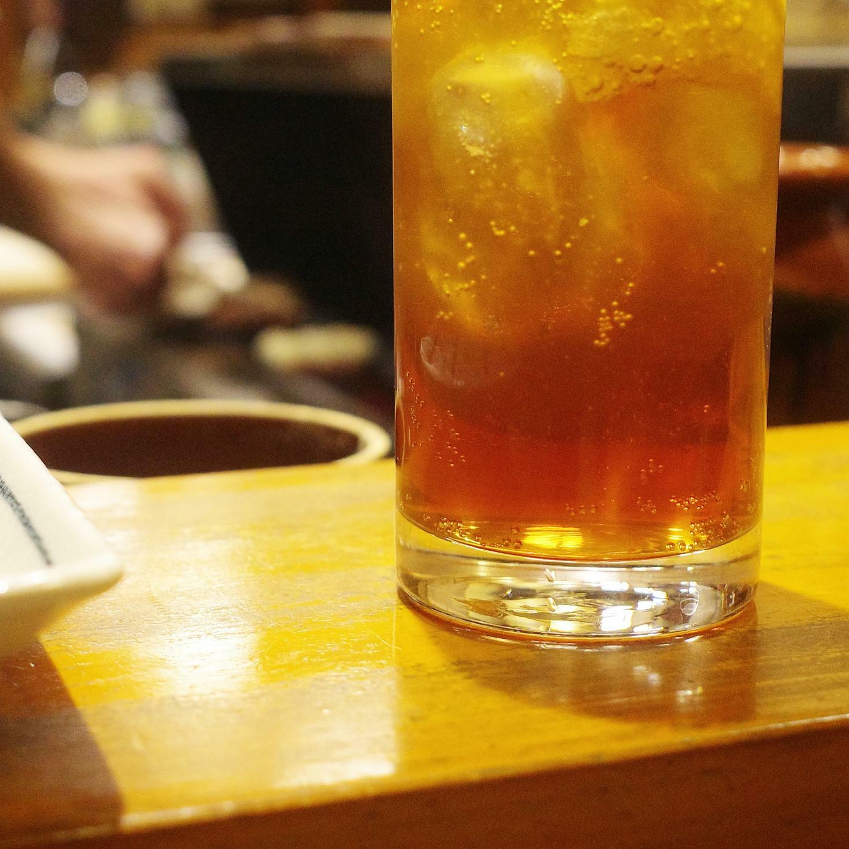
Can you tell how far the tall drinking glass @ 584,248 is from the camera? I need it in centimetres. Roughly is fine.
37 centimetres, roughly.
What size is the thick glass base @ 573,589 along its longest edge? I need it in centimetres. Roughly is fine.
6 centimetres or so.
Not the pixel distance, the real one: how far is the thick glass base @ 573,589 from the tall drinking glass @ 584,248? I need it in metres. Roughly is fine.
Just about 0.06 metres.
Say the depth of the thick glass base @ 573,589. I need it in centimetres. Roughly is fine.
Close to 37 centimetres.
